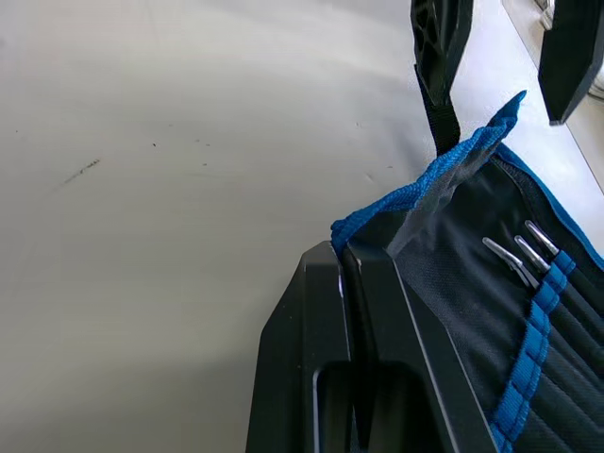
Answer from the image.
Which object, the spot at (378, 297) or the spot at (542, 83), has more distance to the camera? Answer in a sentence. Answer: Of the pair the spot at (378, 297) and the spot at (542, 83), the one farther out is the spot at (542, 83).
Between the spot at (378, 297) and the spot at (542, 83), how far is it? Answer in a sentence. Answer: In the real scene, the spot at (542, 83) and the spot at (378, 297) are separated by 17.5 centimeters, point to point.
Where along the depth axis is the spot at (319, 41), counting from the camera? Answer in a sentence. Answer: Seen from the camera, the spot at (319, 41) lies at a depth of 22.4 centimeters.
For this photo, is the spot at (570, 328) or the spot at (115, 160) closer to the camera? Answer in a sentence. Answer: Of the two, the spot at (570, 328) and the spot at (115, 160), the one nearest the camera is the spot at (115, 160).
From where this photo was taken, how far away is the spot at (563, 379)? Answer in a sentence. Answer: In camera coordinates, the spot at (563, 379) has a depth of 15.4 centimeters.
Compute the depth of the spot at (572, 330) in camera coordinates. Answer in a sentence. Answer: Looking through the camera, the spot at (572, 330) is about 17.3 centimeters away.
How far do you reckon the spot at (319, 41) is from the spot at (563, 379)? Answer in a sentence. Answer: Measured point to point, the spot at (319, 41) and the spot at (563, 379) are 21.4 centimeters apart.
